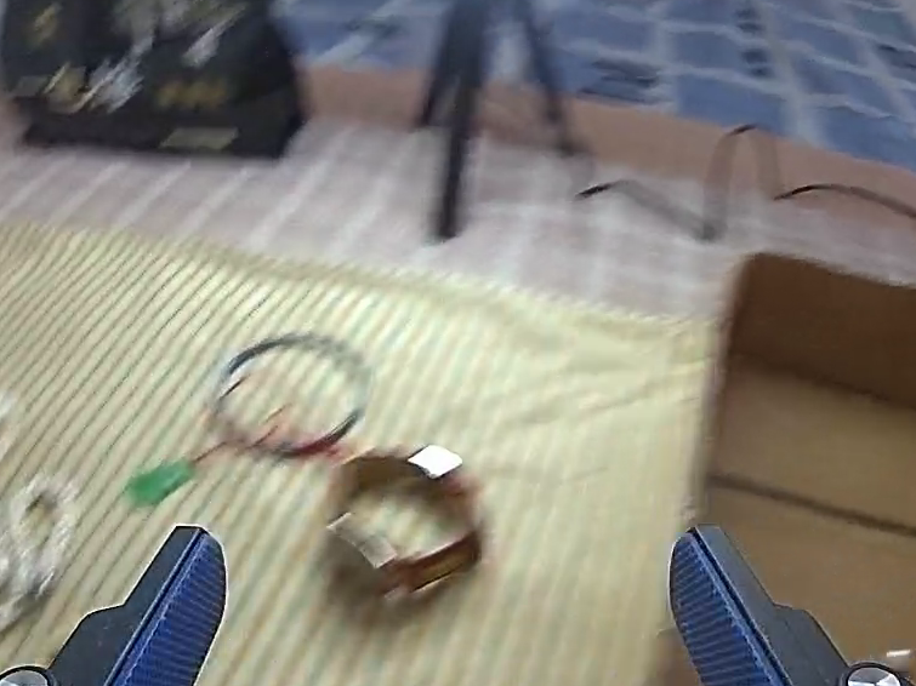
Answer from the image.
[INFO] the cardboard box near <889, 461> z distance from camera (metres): 0.30
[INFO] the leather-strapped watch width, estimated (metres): 0.06
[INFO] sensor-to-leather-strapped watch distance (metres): 0.29
